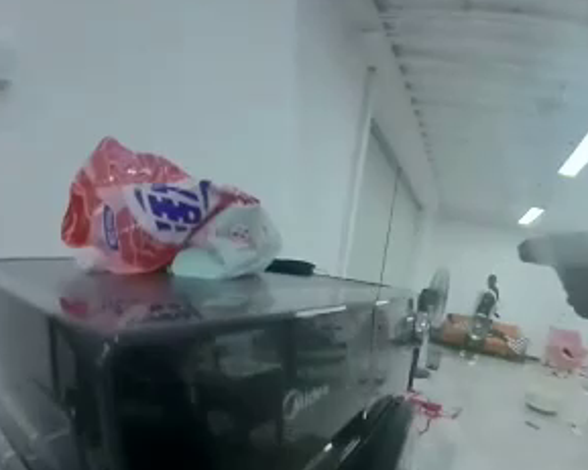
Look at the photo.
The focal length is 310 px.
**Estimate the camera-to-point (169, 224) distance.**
0.3m

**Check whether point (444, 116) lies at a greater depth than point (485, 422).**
yep

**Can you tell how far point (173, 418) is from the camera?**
0.1m

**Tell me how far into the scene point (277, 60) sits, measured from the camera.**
1.4m

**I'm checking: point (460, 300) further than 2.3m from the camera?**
yep

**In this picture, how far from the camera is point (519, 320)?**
4.6m

